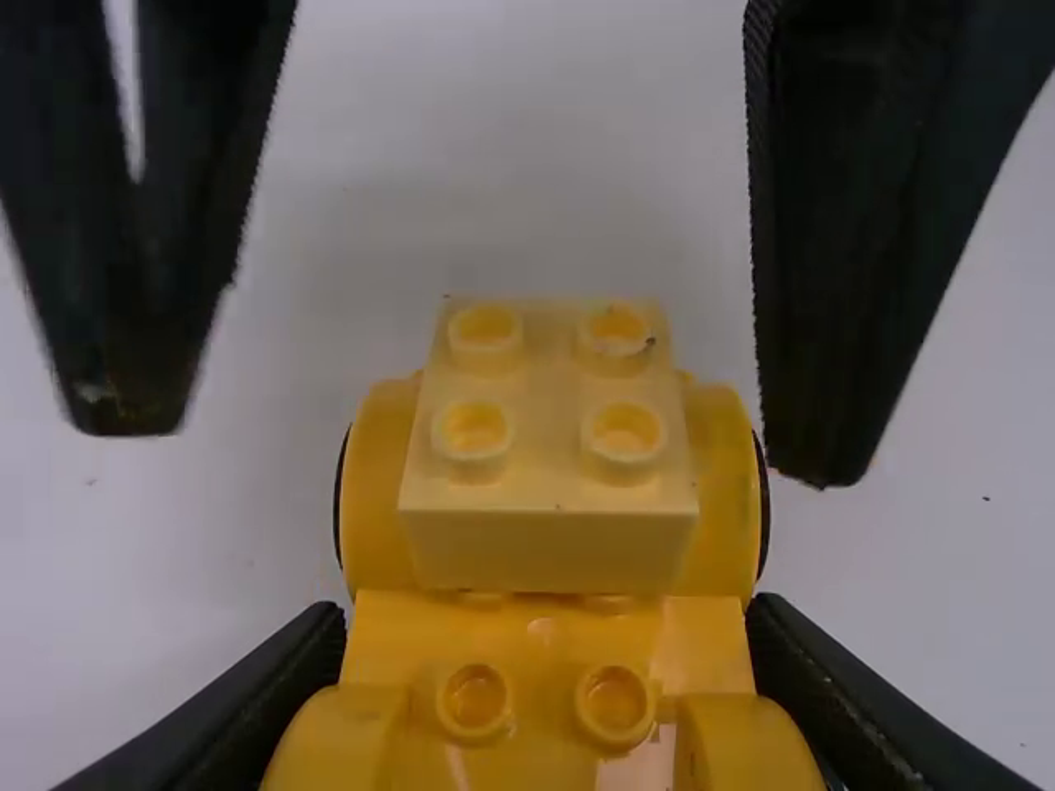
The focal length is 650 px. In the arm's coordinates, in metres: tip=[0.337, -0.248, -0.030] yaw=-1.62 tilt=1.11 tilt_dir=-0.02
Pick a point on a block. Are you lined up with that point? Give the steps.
Block: at (551, 477)
Spot straight below the gripper: (544, 635)
Gap right in the image ≈ 0.003 m
Gap up in the image ≈ 0.003 m
Image right, in the arm's axes = (cos(yaw), sin(yaw)) = (cos(-1.62), sin(-1.62)) = (-0.049, -0.999)
Image up, in the arm's axes = (-sin(yaw), cos(yaw)) = (0.999, -0.049)
Move = gap right * image right + gap up * image up = 0.003 * (-0.049, -0.999) + 0.003 * (0.999, -0.049) = (0.003, -0.003) m
Goal = tip + move = (0.337, -0.248) + (0.003, -0.003) = (0.340, -0.251) m
Length of the move = sqrt(0.003^2 + (-0.003)^2) = 0.004 m
Lined up (within 0.02 m)? 0.004 < 0.02, so yes
